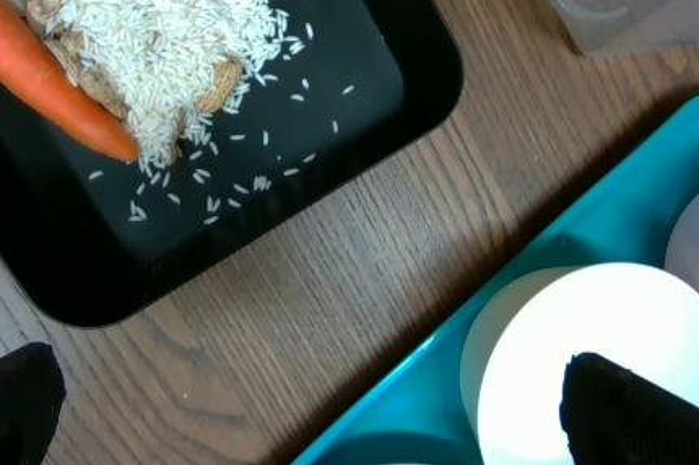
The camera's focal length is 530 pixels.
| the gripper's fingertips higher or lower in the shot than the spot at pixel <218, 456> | higher |
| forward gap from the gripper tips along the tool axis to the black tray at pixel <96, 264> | 0.12 metres |
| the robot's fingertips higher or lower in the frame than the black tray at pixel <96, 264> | lower |
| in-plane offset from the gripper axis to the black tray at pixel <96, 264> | left by 0.09 metres and down by 0.06 metres |
